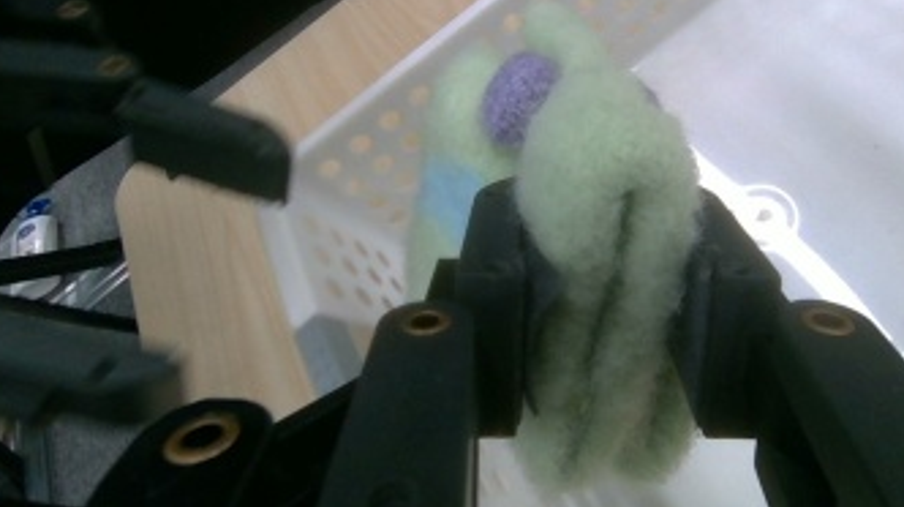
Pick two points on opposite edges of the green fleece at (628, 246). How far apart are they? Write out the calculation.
True span ≈ 2.1 cm
Edge pixels: (535, 246), (692, 246)
Apparent span = 692 − 535 = 157 px
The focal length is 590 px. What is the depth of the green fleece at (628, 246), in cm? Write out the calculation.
Depth = focal length × true span ÷ apparent span = 590 × 2.1 ÷ 157 = 7.9 cm
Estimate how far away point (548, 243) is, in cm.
7.6
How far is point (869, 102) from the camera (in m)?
0.241
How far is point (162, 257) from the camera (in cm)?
34.0
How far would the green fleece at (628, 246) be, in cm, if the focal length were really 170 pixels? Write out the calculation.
Depth = focal length × true span ÷ apparent span = 170 × 2.1 ÷ 157 = 2.3 cm
